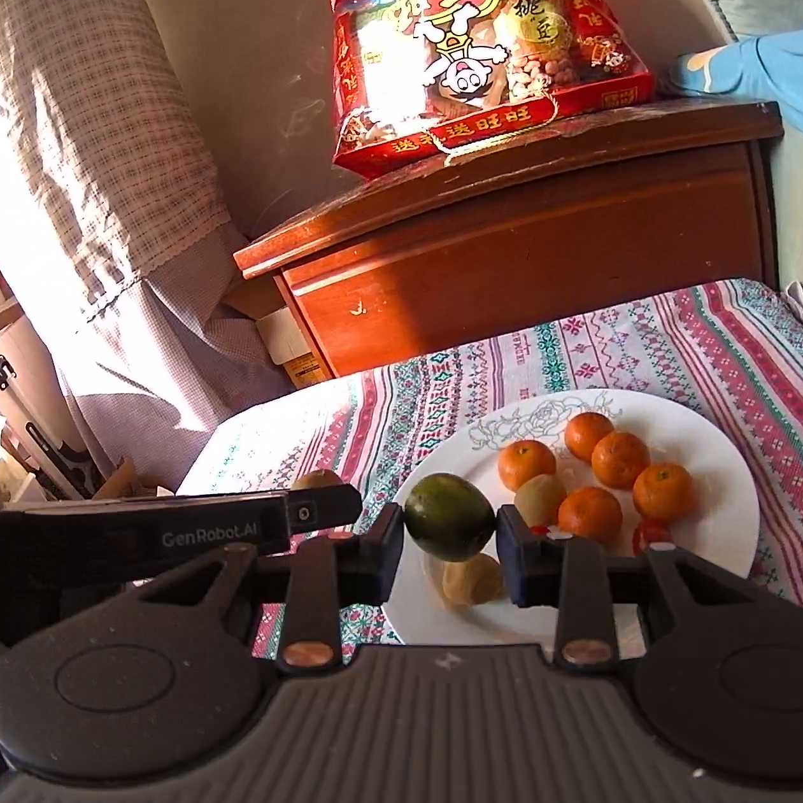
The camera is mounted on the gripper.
If the orange at x=525, y=459 and the green fruit at x=447, y=516 were slid sideways until both sat on one line of sight from the camera, which would be hidden behind the other, the green fruit at x=447, y=516 or the orange at x=525, y=459?
Answer: the orange
If you covered the half of the photo that does show the orange at x=525, y=459, which half would stay visible, left or right?
Answer: left
To focus on the green fruit at x=447, y=516 instead of the orange at x=525, y=459, should a photographer set the lens nearer or farther?
Answer: nearer
